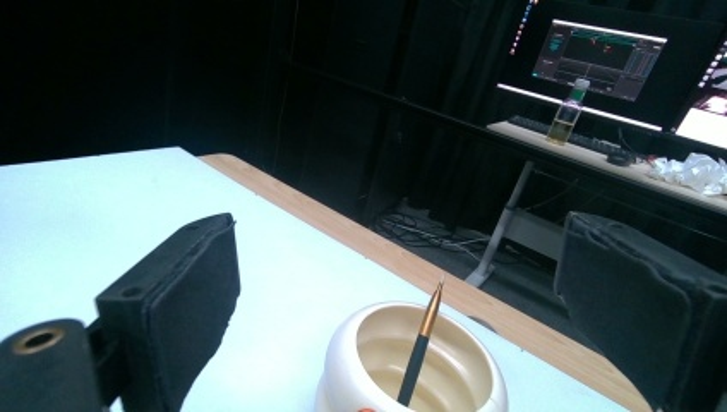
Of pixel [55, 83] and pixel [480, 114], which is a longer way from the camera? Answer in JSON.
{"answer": "pixel [480, 114]"}

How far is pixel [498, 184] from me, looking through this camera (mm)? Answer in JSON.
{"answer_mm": 2017}

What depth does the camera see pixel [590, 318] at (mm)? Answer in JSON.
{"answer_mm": 82}

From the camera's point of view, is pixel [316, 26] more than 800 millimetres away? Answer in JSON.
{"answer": true}

